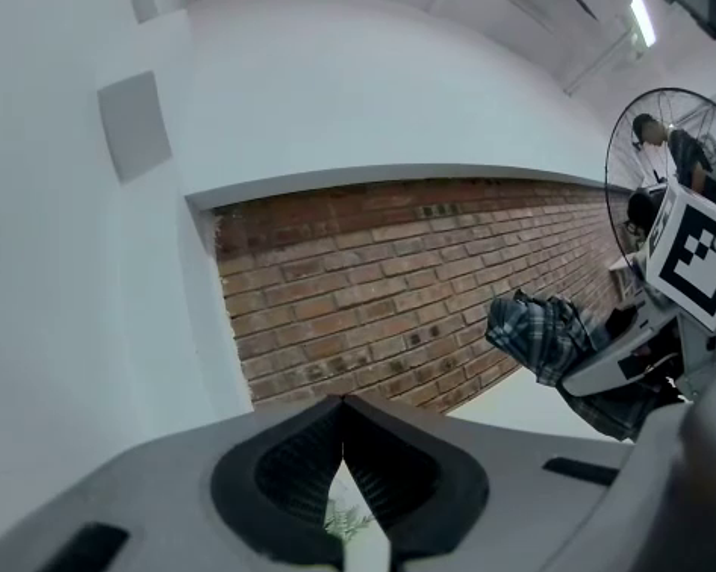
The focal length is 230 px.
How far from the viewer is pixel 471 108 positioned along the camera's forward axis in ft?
2.803

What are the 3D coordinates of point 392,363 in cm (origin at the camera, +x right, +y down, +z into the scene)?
(10.8, 23.7, 67.5)

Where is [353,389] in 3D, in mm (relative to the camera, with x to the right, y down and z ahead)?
(-10, 299, 626)

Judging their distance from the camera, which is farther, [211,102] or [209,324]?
[211,102]

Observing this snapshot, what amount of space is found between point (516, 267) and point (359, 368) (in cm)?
82.1

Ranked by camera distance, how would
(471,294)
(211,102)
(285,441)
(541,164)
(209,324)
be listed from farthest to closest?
(541,164) > (471,294) > (211,102) > (209,324) > (285,441)

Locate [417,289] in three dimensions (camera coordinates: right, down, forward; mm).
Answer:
(195, 12, 747)

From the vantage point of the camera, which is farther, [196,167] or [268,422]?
[196,167]

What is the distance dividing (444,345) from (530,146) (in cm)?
116.0

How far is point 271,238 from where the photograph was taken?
64.5cm

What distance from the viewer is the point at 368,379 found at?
645 mm

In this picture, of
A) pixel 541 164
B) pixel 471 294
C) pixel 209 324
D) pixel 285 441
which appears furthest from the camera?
pixel 541 164

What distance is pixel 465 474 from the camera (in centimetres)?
5.0

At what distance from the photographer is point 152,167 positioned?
383mm

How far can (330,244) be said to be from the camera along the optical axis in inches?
27.29

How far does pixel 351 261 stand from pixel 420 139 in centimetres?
47.9

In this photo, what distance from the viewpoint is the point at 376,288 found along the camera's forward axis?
2.319 feet

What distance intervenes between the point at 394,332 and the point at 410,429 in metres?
0.634

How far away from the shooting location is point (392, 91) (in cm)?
71.7

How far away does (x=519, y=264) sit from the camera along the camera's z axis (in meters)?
0.928

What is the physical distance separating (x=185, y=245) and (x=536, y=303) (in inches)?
24.00

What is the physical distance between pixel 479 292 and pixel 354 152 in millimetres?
659

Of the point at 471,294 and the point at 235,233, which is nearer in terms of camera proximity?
the point at 235,233
